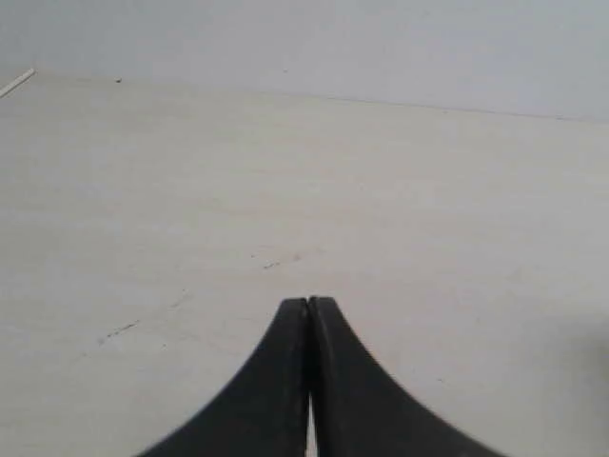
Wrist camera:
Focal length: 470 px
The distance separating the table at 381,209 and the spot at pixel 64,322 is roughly 28 cm.
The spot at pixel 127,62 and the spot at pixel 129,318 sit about 44 cm from each other.
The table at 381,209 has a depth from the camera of 45 cm.
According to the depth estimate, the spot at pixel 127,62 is 64 cm from the camera.
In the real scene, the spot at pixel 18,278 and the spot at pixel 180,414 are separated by 17 cm, point to point.
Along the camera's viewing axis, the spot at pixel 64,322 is 32 cm out.
